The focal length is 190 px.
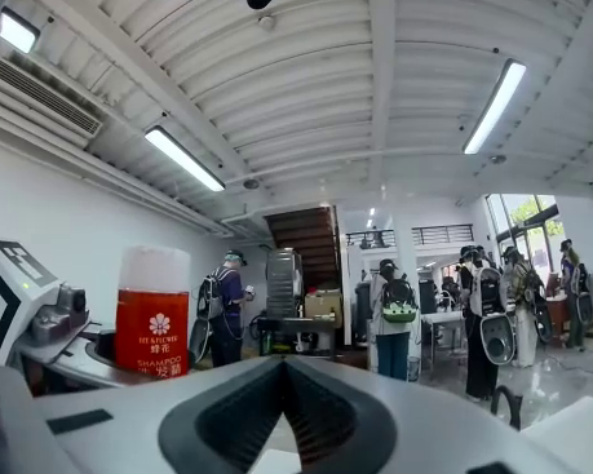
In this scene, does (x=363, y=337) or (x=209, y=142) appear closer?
(x=209, y=142)

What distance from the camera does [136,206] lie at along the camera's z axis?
2336 mm

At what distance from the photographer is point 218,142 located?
1928 millimetres

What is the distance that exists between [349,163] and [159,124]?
7.751 ft

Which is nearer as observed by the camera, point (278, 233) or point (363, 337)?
point (363, 337)

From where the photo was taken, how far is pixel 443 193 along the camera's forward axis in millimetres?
2732

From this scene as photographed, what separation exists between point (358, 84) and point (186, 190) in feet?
9.180

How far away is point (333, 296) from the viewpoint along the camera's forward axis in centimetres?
269.7

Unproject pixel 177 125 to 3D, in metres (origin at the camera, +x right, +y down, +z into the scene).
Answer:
(-1.232, -1.212, 1.726)

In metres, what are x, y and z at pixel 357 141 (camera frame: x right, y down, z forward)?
(0.734, -1.155, 2.209)

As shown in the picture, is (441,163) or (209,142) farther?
(441,163)

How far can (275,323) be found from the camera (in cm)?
229.1

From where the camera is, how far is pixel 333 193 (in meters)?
3.071

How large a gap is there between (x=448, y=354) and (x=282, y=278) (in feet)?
9.553

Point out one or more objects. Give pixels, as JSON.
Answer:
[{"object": "bottle", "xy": [153, 313]}]

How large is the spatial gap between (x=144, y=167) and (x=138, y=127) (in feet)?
2.502

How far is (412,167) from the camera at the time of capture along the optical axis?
2623 millimetres

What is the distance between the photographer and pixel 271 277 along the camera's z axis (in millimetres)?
3285
